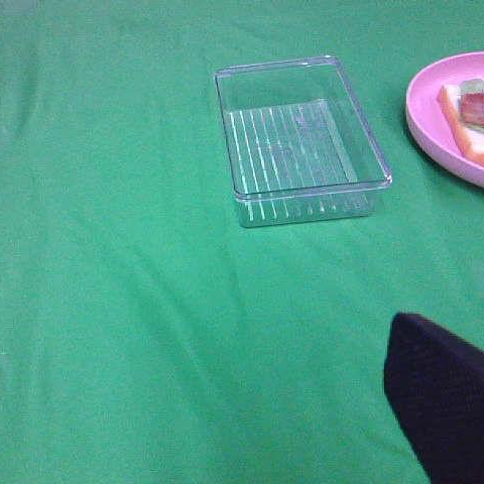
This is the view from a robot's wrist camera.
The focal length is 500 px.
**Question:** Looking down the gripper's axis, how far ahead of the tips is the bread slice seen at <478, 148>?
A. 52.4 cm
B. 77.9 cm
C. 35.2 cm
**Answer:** C. 35.2 cm

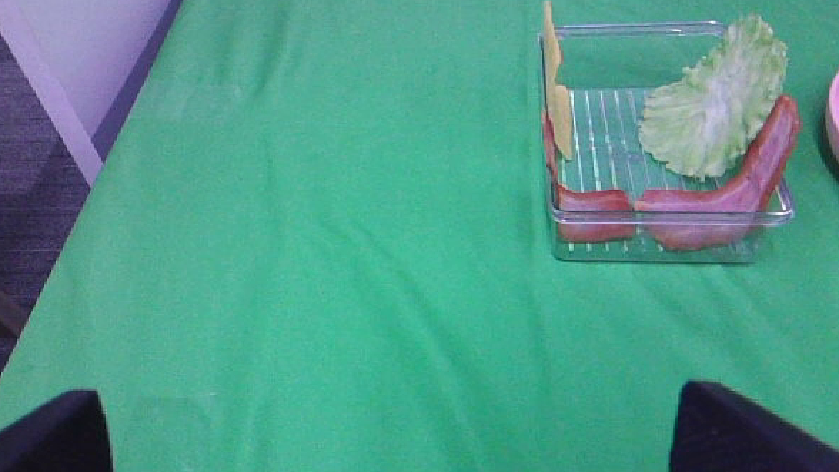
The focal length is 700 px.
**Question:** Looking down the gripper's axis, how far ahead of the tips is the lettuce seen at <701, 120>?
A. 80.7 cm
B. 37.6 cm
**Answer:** B. 37.6 cm

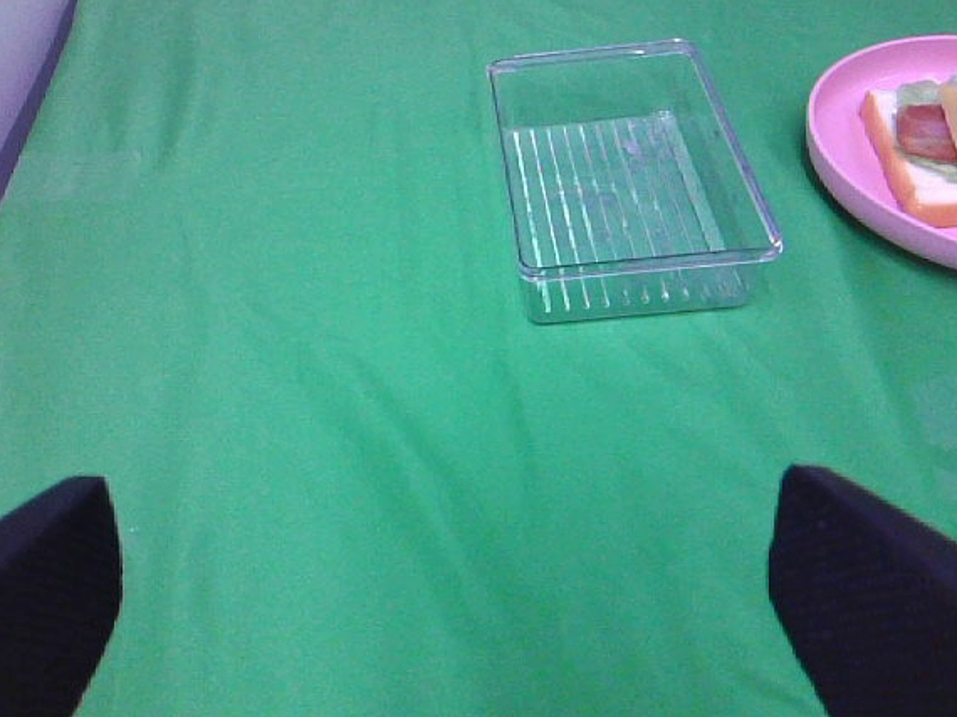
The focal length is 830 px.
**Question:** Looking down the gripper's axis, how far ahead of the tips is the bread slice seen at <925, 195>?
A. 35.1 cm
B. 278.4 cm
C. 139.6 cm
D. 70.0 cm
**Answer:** A. 35.1 cm

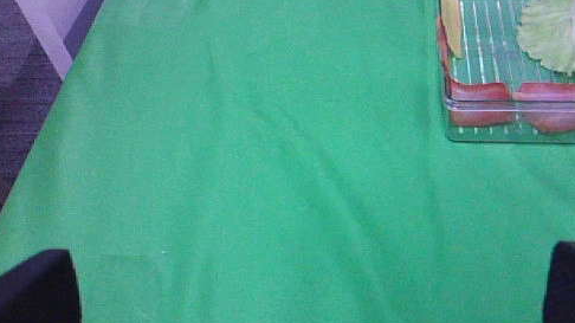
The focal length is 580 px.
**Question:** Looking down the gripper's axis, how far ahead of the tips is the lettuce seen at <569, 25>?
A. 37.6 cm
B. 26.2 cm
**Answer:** A. 37.6 cm

